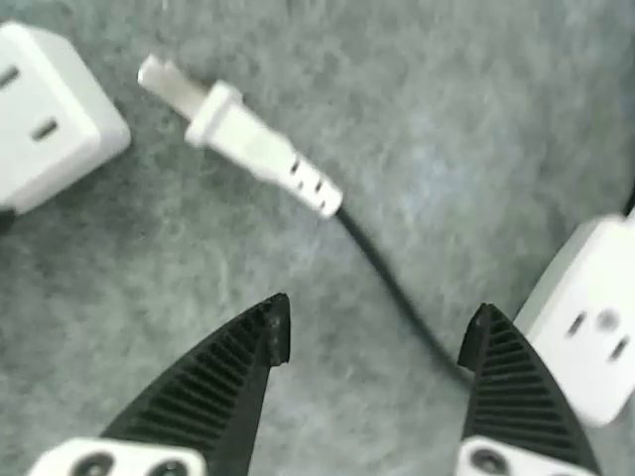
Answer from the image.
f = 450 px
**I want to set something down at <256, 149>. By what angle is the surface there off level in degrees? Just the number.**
6

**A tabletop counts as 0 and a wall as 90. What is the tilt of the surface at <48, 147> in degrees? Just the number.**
4

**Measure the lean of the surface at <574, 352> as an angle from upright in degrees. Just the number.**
75

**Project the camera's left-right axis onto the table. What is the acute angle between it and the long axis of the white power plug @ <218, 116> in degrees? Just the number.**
30

